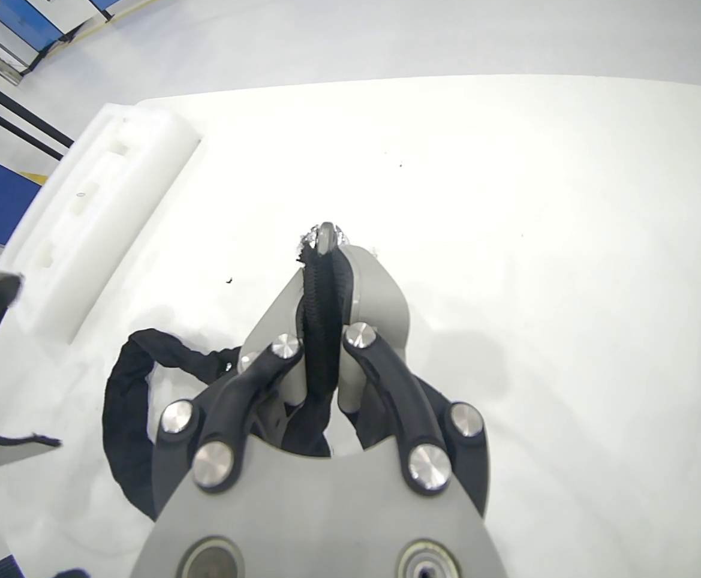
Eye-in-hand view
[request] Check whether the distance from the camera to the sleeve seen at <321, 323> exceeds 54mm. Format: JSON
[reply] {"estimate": true}
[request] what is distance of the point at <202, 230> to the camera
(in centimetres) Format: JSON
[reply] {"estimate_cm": 29.0}
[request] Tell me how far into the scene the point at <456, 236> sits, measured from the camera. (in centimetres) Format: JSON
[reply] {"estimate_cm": 20.8}
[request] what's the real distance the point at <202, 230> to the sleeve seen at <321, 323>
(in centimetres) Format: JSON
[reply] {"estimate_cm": 24.8}
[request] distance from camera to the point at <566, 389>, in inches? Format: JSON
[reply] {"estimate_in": 6.4}
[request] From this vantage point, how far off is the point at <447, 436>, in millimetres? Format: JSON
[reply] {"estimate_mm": 71}
